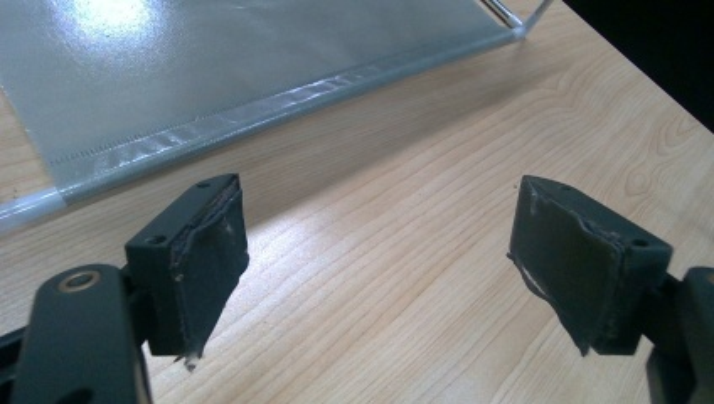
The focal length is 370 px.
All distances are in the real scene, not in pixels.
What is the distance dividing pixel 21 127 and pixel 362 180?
18.8 centimetres

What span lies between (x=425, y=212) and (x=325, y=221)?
70mm

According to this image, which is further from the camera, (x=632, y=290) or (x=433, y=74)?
(x=433, y=74)

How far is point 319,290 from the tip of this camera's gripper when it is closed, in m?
0.108

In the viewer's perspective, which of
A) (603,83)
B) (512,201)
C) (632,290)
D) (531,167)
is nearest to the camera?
(632,290)

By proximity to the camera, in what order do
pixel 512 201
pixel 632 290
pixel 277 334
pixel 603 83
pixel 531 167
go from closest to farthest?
pixel 632 290 → pixel 277 334 → pixel 512 201 → pixel 531 167 → pixel 603 83

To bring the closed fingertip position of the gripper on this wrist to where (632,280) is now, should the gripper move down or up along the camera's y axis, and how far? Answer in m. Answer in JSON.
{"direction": "down", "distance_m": 0.020}

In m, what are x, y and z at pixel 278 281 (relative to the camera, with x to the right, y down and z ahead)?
(-0.042, 0.042, 0.194)

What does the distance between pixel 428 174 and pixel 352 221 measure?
0.074m

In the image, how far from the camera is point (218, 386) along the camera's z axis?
0.534 feet

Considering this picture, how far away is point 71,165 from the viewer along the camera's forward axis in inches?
7.26

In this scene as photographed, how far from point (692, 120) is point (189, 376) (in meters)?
0.596

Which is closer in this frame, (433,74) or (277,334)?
(277,334)

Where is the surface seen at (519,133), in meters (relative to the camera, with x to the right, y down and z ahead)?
(0.144, -0.061, 0.323)

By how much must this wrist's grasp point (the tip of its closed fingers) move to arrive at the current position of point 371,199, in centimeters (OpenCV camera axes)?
(0.4, 0.3, 13.1)

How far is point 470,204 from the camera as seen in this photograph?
26.4 cm

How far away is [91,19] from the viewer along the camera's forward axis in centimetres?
23.4

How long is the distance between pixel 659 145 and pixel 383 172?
0.343 metres

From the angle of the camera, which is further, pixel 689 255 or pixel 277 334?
pixel 689 255

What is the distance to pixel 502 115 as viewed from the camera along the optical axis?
329mm

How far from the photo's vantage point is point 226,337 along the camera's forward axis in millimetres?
173

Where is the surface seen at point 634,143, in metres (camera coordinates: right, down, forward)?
(0.289, -0.061, 0.379)

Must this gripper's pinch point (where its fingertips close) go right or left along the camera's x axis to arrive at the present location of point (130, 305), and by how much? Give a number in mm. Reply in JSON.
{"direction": "left", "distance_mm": 46}

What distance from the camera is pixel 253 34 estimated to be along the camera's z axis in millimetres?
274

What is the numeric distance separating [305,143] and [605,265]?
0.197m

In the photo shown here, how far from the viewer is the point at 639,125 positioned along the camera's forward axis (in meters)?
0.400

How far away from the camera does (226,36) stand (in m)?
0.265
